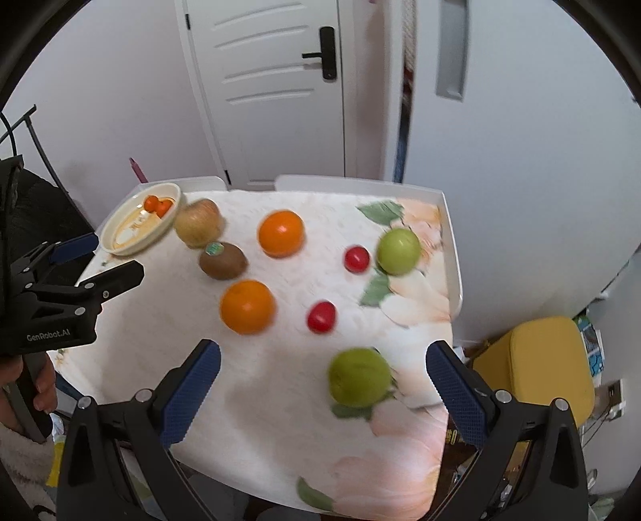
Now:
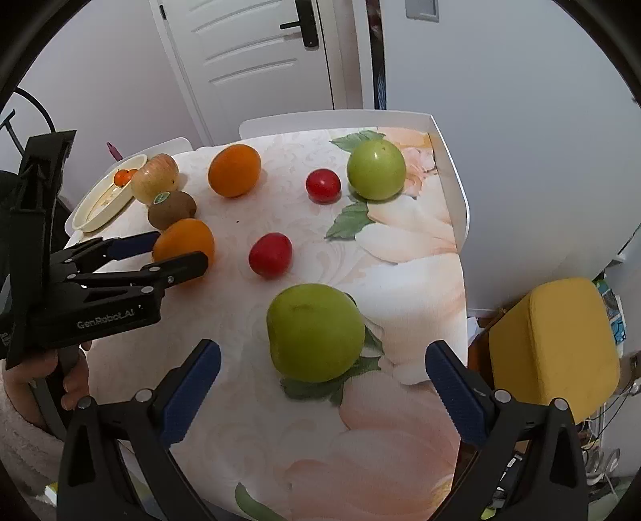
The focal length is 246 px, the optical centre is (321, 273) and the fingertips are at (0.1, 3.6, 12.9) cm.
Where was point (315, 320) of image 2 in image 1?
[366, 373]
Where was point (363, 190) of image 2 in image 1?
[387, 267]
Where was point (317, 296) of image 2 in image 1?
[368, 359]
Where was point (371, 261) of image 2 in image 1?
[390, 324]
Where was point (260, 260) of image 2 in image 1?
[315, 322]
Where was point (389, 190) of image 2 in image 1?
[406, 268]
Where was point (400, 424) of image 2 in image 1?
[408, 432]
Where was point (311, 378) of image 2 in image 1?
[355, 405]
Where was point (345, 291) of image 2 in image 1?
[374, 347]
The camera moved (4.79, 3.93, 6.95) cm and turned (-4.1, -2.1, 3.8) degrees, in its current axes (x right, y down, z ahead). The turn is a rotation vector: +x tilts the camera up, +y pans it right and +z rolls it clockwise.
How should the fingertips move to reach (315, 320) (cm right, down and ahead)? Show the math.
Match in image 1: (366, 373)
Lens distortion: too large to triangulate
Depth by eye ≈ 10.5 cm
Right of the camera = (x - centre x) · depth / focal length = (315 - 321) · 10.5 / 246 = -0.3 cm
Down from the camera = (y - centre y) · depth / focal length = (320 - 273) · 10.5 / 246 = 2.0 cm
From the fingertips = (right, down, depth) - fingertips = (-0.3, 2.0, 10.5) - (0.1, 3.6, 12.9) = (-0.4, -1.6, -2.4) cm
Would the fingertips close on that exact spot? no
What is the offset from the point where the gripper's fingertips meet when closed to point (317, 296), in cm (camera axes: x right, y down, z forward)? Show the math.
Match in image 1: (368, 359)
Lens distortion: small
Without the rotation = (368, 359) rotated by (4.1, 2.1, -3.8) degrees = (381, 337)
Parallax in x = 381 - 317 = 64 px
Pixels from centre = 381 - 321 = 60 px
Depth = (focal length · move right - pixels from centre · move ahead) / parallax = (246 · 4.79 - 60 · 6.95) / 64 = (1178.34 - 417) / 64 = 761.34 / 64 = 11.9 cm
Right of the camera = (x - centre x) · depth / focal length = (317 - 321) · 11.9 / 246 = -0.2 cm
Down from the camera = (y - centre y) · depth / focal length = (296 - 273) · 11.9 / 246 = 1.1 cm
From the fingertips = (right, down, depth) - fingertips = (-0.2, 1.1, 11.9) - (0.1, 3.6, 12.9) = (-0.3, -2.5, -1.0) cm
Would the fingertips close on that exact spot? no
